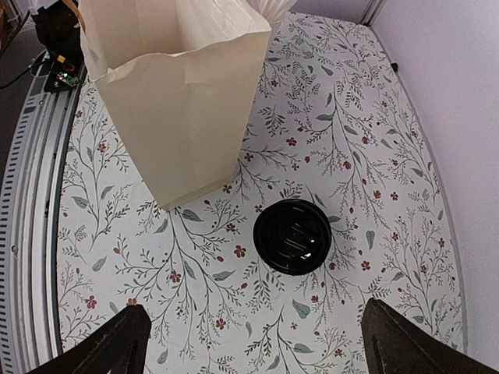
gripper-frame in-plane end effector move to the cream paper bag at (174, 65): Left: 1.8 in; up: 3.6 in.
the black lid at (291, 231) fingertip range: 8.4 in.
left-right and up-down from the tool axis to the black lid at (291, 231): Right: 1.9 in; down: 3.5 in.
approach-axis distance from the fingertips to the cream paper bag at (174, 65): 3.8 in.
